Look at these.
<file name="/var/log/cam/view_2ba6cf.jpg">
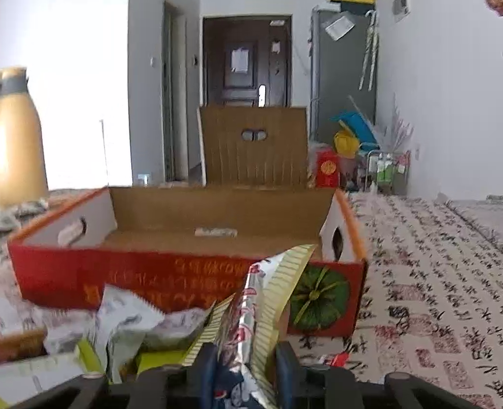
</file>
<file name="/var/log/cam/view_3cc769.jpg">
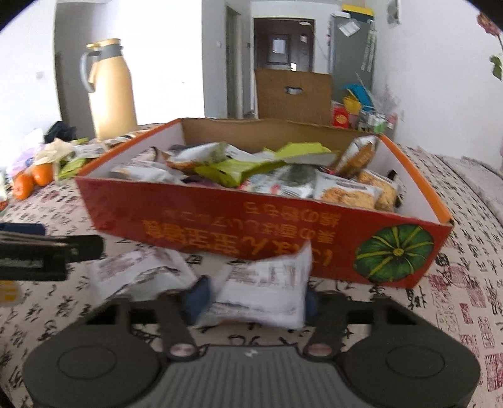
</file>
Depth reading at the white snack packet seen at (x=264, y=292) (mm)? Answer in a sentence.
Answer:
I'd estimate 127 mm.
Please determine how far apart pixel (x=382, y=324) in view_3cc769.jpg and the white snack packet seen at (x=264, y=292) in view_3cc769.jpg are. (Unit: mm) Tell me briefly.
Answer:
72 mm or so.
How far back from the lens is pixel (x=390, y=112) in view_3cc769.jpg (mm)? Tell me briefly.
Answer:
Depth: 1655 mm.
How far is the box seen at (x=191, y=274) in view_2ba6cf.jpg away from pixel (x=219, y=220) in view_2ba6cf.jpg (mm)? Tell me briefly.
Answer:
231 mm
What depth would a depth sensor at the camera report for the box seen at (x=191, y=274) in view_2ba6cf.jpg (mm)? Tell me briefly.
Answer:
Estimated at 276 mm.
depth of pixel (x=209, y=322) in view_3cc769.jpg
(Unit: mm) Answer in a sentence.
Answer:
I'd estimate 140 mm.
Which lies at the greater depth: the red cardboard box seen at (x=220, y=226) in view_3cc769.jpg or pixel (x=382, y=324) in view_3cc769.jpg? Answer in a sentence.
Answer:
The farther one is the red cardboard box seen at (x=220, y=226) in view_3cc769.jpg.
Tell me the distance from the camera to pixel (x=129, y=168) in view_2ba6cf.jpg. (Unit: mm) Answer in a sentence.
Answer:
The camera is 2896 mm from pixel (x=129, y=168) in view_2ba6cf.jpg.
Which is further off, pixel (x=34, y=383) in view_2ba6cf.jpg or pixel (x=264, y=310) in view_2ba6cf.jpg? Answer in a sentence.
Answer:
That's pixel (x=34, y=383) in view_2ba6cf.jpg.
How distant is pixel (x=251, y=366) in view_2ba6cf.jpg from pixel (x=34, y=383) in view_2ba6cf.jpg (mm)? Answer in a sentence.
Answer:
It comes to 168 mm.
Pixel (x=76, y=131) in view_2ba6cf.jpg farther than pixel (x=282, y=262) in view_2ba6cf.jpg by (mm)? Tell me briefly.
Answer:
2693 mm behind.
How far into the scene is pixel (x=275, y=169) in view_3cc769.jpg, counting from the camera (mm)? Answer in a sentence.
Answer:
I'd estimate 268 mm.
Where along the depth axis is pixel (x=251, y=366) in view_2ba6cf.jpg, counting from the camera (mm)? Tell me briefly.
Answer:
106 mm.
